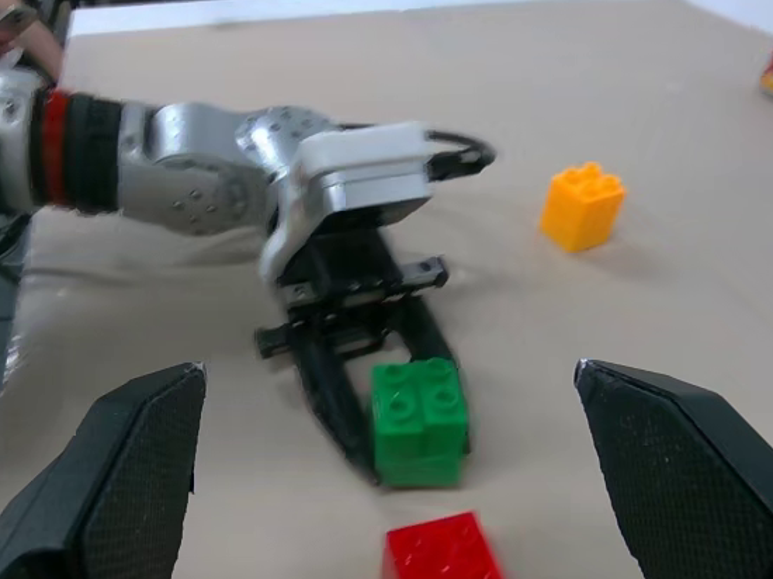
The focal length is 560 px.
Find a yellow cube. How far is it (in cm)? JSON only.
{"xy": [585, 197], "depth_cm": 32.4}
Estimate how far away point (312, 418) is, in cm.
25.7
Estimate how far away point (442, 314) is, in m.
0.308
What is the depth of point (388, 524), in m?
0.221
